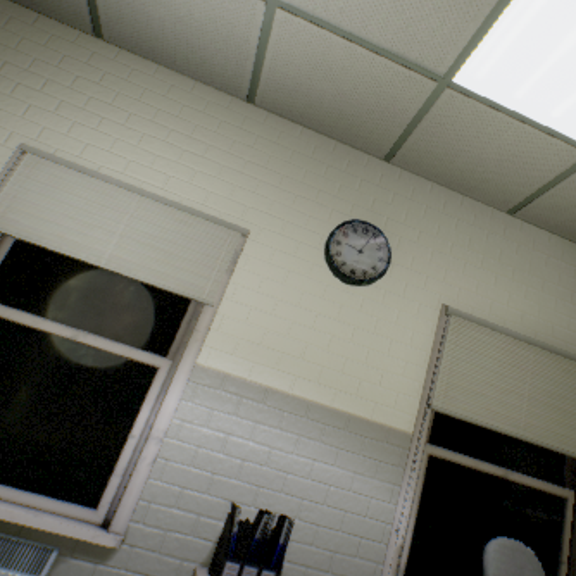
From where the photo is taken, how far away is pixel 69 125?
347 cm

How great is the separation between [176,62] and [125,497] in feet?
8.24

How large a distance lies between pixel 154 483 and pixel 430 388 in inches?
63.0

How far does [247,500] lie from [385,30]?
2.56m

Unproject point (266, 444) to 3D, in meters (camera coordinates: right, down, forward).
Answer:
(-0.09, 0.84, 3.21)

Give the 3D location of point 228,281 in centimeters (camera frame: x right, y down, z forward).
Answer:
(-32, -6, 337)

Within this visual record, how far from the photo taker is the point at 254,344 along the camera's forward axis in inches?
131

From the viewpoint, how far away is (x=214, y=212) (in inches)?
137

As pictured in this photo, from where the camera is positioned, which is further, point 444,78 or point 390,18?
point 444,78

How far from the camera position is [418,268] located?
3631mm

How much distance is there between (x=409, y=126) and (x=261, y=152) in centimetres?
99

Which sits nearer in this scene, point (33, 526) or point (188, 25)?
point (33, 526)

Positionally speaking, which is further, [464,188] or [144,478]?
[464,188]

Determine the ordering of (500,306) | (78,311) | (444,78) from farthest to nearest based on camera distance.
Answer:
(500,306) → (78,311) → (444,78)

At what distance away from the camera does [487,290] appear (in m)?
3.68

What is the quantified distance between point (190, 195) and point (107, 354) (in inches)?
39.9

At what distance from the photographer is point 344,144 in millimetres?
3763

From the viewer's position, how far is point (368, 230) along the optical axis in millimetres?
3576

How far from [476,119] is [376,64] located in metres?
0.67

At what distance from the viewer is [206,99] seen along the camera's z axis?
12.0 feet

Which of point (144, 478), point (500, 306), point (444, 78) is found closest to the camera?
point (444, 78)

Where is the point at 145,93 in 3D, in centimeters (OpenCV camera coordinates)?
(-88, -125, 360)

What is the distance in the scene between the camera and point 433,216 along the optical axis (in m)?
3.75
